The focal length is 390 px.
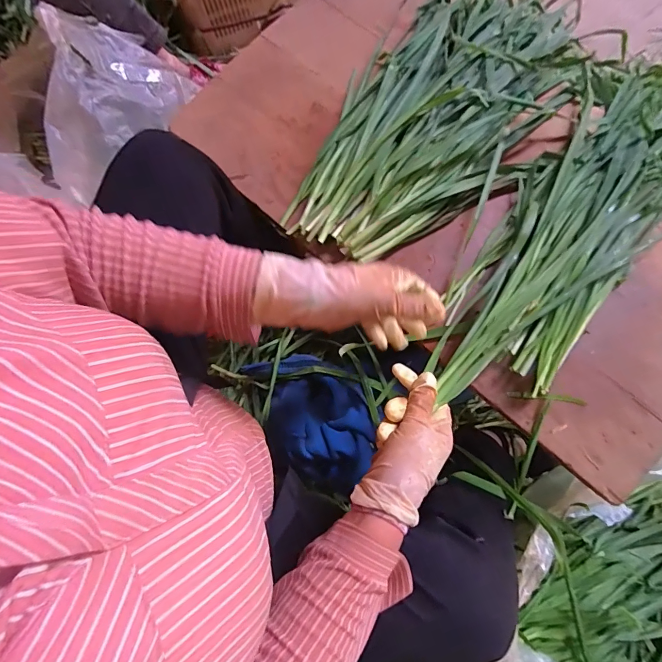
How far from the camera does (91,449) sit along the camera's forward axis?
186 mm

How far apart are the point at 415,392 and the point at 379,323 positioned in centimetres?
8.8

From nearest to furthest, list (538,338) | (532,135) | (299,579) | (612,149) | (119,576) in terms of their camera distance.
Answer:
(119,576) < (299,579) < (538,338) < (612,149) < (532,135)

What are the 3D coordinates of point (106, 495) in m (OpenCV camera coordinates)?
(-0.103, 0.077, 0.181)

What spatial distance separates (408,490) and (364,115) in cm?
48.5

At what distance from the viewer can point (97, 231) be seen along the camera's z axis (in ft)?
1.009

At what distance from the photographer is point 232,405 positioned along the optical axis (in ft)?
1.442

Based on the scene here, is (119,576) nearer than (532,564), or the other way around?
(119,576)

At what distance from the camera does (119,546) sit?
0.176 m

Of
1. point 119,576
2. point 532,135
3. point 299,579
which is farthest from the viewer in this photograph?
point 532,135

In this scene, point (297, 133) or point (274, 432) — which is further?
point (297, 133)

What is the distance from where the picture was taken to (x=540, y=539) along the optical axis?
0.465 metres

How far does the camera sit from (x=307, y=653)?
0.878ft

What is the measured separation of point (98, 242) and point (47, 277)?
59 mm

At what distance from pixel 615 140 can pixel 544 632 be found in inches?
26.05

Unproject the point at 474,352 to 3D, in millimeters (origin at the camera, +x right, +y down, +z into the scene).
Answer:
(149, 24, 392)

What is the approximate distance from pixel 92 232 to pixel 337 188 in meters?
0.298

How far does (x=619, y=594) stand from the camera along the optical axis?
50.3 cm

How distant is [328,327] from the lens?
1.155 ft

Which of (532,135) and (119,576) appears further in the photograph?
(532,135)

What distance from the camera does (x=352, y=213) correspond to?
51.1cm

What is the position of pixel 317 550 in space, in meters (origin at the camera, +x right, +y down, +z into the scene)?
(-0.011, 0.189, 0.321)

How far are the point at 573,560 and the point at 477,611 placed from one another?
12.85 inches
